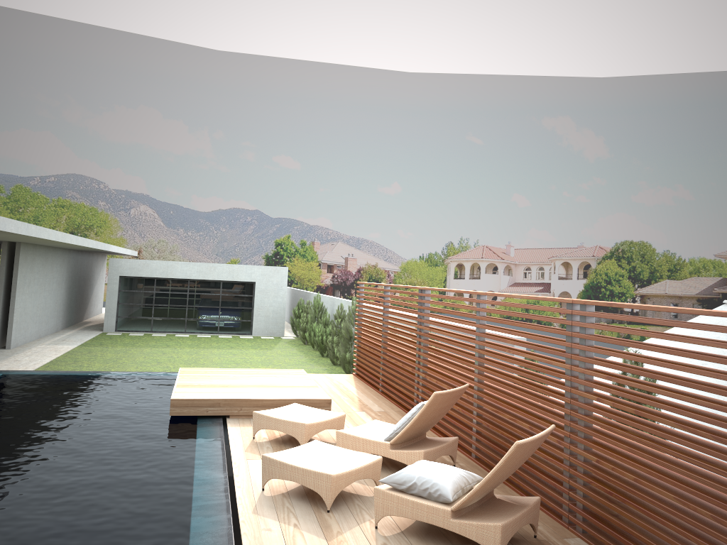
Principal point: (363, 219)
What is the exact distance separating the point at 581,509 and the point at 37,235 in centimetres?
1271

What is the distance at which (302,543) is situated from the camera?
428cm

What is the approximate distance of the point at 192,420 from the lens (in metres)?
7.65

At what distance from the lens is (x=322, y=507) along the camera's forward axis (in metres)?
4.98

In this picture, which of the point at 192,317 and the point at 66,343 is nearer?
the point at 66,343

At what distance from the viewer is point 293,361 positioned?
17.8 metres

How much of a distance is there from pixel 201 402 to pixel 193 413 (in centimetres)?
16

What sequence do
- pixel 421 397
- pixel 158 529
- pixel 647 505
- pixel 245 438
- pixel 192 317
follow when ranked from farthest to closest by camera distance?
1. pixel 192 317
2. pixel 421 397
3. pixel 245 438
4. pixel 158 529
5. pixel 647 505

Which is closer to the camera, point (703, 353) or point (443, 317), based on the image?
point (703, 353)

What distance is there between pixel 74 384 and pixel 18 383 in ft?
2.62

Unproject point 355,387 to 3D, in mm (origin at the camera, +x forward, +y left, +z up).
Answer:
(10413, 136, -2789)

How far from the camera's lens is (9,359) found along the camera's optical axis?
15.5 meters

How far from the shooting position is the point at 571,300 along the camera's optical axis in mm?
4926

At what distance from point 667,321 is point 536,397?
70.1 inches

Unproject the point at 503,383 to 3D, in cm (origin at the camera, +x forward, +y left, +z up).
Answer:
(602, -134, -157)

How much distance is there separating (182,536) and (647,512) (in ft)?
10.1

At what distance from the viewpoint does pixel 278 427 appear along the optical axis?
6.70 m

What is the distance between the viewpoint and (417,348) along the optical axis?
8.46 metres

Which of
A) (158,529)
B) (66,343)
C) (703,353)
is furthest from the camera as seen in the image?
(66,343)

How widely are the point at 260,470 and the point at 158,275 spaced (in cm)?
1963

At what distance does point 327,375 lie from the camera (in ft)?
38.0

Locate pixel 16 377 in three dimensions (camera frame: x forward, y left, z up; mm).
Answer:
(9862, 5451, -2485)

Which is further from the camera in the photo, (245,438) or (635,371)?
(245,438)
